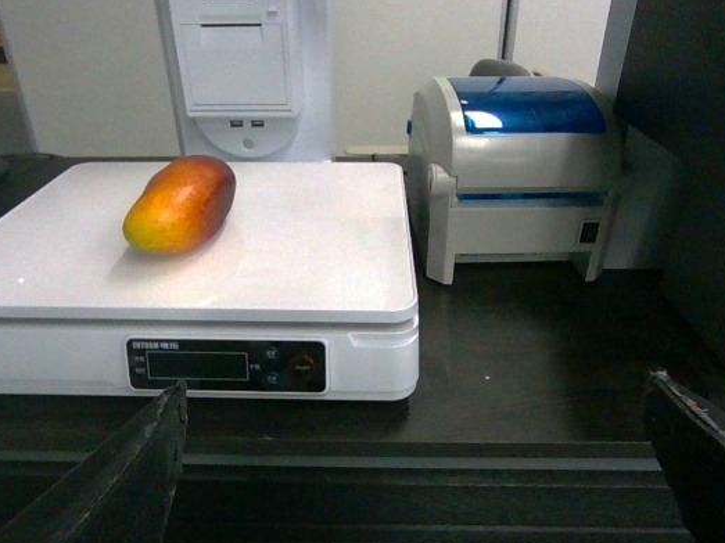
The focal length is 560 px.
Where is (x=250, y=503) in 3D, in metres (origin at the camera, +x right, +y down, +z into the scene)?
(-0.080, 0.166, 0.399)

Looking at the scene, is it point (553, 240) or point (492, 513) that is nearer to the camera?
point (492, 513)

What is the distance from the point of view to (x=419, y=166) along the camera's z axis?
584 millimetres

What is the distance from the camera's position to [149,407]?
0.302 ft

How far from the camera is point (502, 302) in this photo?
1.701 ft

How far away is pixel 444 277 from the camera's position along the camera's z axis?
54.0 cm

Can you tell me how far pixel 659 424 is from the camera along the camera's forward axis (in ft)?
0.31

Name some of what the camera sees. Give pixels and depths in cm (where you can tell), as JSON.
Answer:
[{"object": "mango", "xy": [179, 205], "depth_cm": 39.5}, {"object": "scale", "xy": [290, 250]}]

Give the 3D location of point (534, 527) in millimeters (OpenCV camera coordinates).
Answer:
(125, 187, 409)

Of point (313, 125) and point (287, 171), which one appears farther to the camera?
point (313, 125)

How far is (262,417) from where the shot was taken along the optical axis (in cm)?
39.4

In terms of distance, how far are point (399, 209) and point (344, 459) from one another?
22.2cm

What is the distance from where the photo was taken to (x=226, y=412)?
0.40 metres

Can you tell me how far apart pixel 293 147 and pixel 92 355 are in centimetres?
37.1

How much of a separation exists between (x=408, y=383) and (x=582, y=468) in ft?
0.43

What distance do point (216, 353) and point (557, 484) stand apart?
0.823 ft

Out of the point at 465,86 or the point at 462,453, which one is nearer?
the point at 462,453

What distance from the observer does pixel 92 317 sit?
0.36 meters
